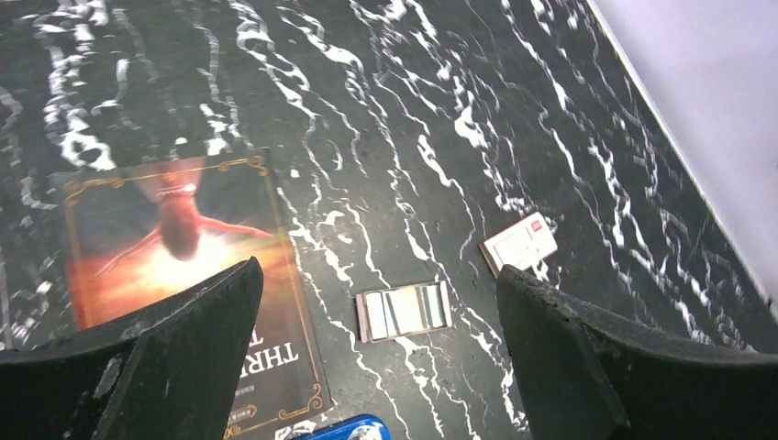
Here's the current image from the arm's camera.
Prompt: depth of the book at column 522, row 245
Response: approximately 363 mm

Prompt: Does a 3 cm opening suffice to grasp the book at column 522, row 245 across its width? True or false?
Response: false

